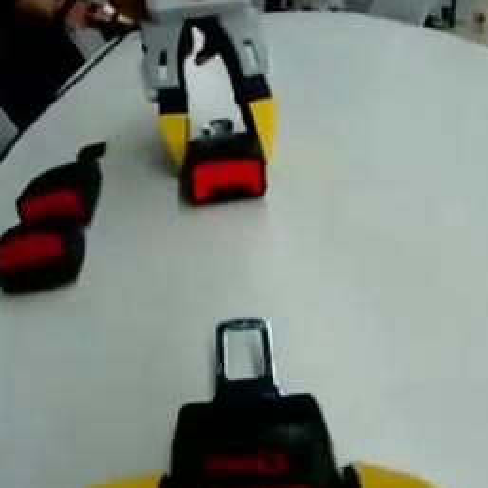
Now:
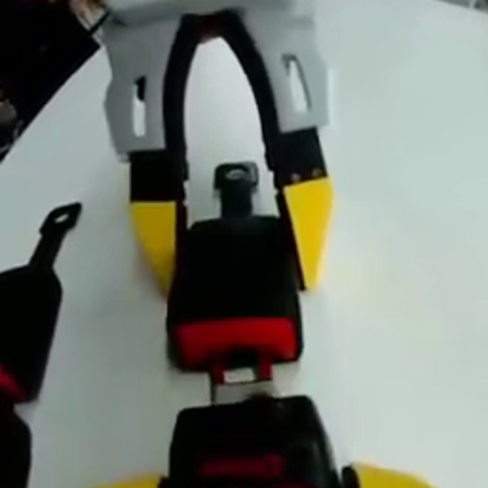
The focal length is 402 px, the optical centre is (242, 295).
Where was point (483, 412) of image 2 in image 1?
[380, 213]
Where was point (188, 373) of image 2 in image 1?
[194, 203]
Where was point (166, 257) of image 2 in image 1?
[180, 145]
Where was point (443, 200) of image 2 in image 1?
[358, 132]
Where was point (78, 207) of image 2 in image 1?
[105, 145]
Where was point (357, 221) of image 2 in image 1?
[299, 141]
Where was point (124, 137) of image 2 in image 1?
[154, 81]
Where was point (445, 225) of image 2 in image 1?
[358, 142]
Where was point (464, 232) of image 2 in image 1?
[371, 145]
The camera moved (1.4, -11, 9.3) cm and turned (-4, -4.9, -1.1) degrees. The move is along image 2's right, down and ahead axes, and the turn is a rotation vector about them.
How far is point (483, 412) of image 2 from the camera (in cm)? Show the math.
In image 1: (380, 213)
Lens distortion: too large to triangulate
Depth by eye ≈ 13.0 cm
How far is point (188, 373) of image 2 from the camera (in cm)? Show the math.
In image 1: (194, 203)
Lens distortion: small
Corrected for the turn = (194, 203) rotated by (4, 4.9, 1.1) degrees = (230, 173)
Disparity in y = 173 − 373 = -200 px
Pixels from centre = 173 − 295 = -122 px
Depth = (focal length × move down − pixels from centre × move ahead) / disparity = (402 × (-11) − (-122) × 9.3) / (-200) = (-4422 − (-1134.6)) / (-200) = -3287.4 / (-200) = 16.4 cm
